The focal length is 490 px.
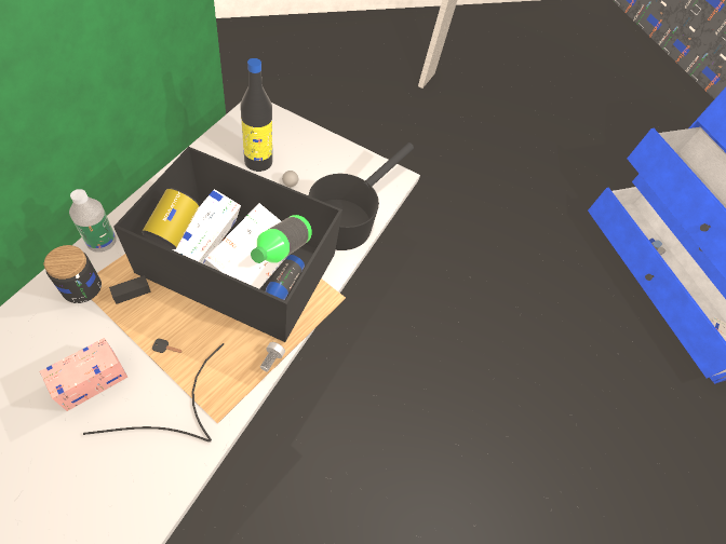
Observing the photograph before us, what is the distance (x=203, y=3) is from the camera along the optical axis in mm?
1275

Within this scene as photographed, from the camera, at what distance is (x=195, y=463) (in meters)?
0.889

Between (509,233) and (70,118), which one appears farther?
(509,233)

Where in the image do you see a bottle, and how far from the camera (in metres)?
(91,221), 1.012 metres

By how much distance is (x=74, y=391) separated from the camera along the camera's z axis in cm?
86.7

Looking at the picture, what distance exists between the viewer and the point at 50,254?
94.9 centimetres

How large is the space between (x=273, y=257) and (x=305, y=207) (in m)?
0.175

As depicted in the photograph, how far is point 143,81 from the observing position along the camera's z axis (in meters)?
1.213

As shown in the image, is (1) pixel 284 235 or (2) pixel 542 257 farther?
(2) pixel 542 257

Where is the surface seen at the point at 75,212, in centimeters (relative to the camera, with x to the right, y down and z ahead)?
(-60.3, -12.6, 99.6)

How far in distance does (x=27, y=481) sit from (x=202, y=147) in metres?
0.875

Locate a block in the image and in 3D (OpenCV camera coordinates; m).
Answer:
(130, 289), at (-0.499, 0.037, 1.024)

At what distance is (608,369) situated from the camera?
2068 mm

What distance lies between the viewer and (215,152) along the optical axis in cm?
131.6

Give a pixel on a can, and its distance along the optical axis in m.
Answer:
(171, 218), 0.964 m

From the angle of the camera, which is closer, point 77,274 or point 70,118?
point 77,274

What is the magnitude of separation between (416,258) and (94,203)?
146.6cm

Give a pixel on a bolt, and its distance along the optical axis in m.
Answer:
(272, 354), 0.996 m

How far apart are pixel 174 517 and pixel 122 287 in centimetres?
47.4

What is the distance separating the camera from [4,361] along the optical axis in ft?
3.064

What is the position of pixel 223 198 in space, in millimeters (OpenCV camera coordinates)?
(-326, -173, 1122)
